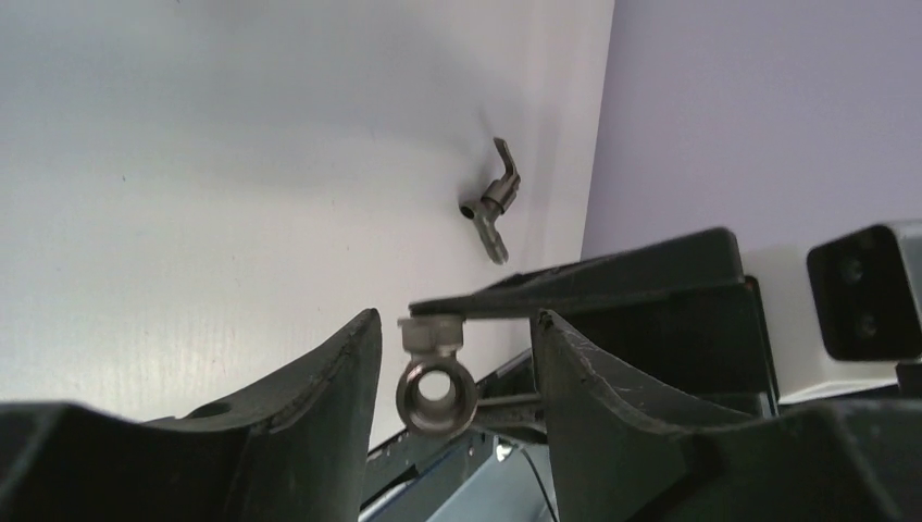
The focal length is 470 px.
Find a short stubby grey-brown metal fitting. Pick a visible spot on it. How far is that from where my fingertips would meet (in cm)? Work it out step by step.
Where the fingertips would meet: at (458, 318), depth ≈ 14.9 cm
Short stubby grey-brown metal fitting: at (436, 418), depth ≈ 15.0 cm
Forward = object depth - fingertip depth = 15.0 - 14.9 = 0.1 cm
Right of the fingertips ≈ -0.7 cm
Down from the fingertips ≈ 3.2 cm
Total distance = √(forward² + right² + down²) = √(0.1² + (-0.7)² + 3.2²) = 3.3 cm
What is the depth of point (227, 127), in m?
0.238
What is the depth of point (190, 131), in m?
0.222
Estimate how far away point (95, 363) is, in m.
0.203
